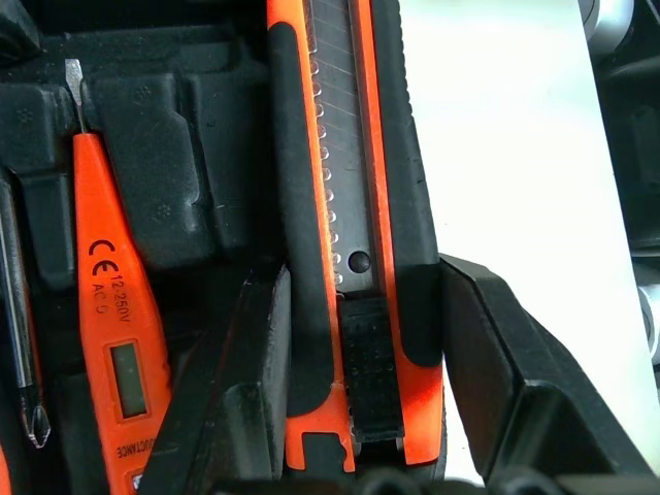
Let me know the depth of the utility knife at [351, 205]. Reply in plain English. Depth: 98 millimetres.
dist the utility knife at [351, 205] to point [322, 455]? Reply in plain English. About 59 millimetres apart.
depth of point [165, 347]
Reply in plain English. Around 98 millimetres.
If I'm looking through this camera, how far away is point [337, 193]? Reply in plain English. The camera is 99 millimetres from point [337, 193].
Please tell me the depth of point [338, 322] as seen from the camera. Reply in plain English. That's 95 millimetres.
Point [376, 382] is how far from the camera? Reply in plain English. I'd say 94 millimetres.
i need the depth for point [322, 455]
Reply in plain English. About 94 millimetres.
how far apart point [338, 322] and point [337, 193]
Reply in plain English. About 31 millimetres apart.
